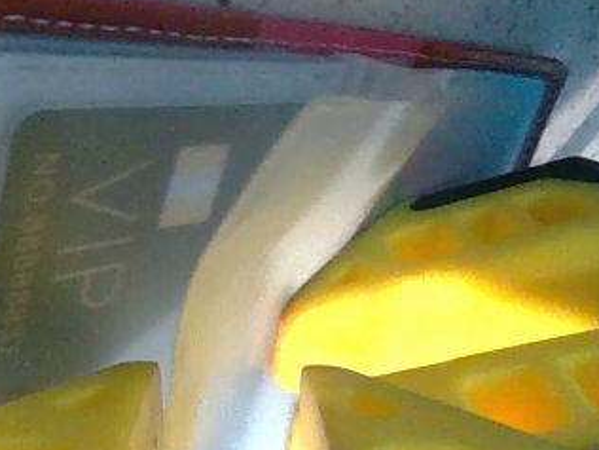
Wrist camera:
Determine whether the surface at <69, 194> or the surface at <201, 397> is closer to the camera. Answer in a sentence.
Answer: The closer one is the surface at <69, 194>.
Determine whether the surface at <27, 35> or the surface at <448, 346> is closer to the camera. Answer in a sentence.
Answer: The closer one is the surface at <27, 35>.
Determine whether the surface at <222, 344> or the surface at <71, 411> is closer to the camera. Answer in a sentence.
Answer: The closer one is the surface at <71, 411>.
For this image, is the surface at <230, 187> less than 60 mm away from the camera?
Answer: no
